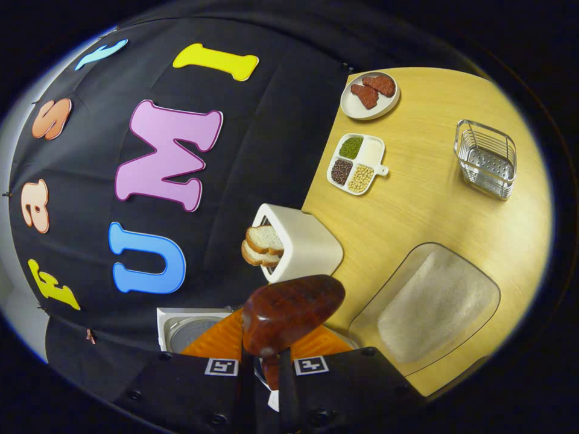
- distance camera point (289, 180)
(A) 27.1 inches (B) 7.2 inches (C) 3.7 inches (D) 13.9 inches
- A
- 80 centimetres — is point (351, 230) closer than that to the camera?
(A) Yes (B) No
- A
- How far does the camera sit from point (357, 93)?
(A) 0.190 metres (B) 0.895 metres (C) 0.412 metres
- C
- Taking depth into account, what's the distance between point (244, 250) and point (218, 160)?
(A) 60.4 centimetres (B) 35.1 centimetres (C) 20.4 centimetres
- B
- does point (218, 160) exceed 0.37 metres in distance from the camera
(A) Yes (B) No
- A
